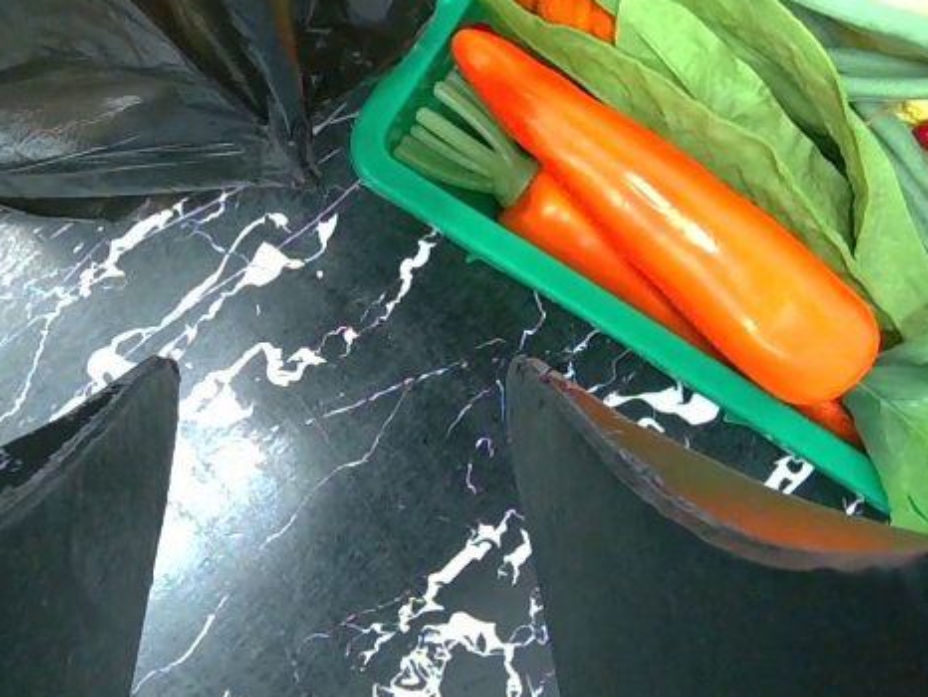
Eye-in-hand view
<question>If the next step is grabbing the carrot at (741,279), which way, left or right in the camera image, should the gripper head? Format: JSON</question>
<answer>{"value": "right"}</answer>
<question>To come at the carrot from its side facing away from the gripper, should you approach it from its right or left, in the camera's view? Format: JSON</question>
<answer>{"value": "right"}</answer>
